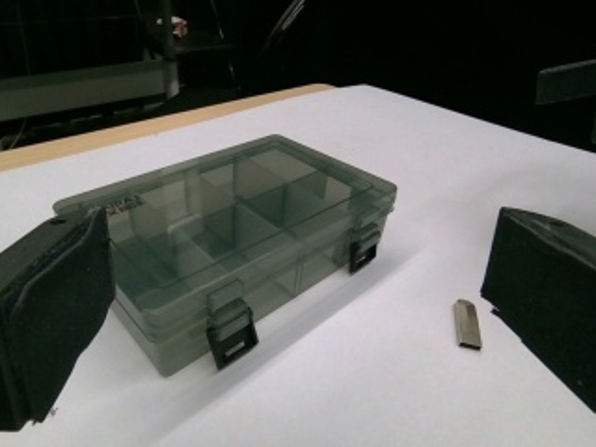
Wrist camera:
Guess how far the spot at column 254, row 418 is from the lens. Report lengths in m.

Around 0.194 meters

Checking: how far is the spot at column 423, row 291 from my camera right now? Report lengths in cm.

Around 28.2 centimeters

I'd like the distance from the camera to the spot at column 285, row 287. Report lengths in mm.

Around 248 millimeters

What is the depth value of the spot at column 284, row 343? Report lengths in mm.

Around 233 millimeters

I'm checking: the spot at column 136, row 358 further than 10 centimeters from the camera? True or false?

True

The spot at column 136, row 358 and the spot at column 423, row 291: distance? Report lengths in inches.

Around 7.4 inches

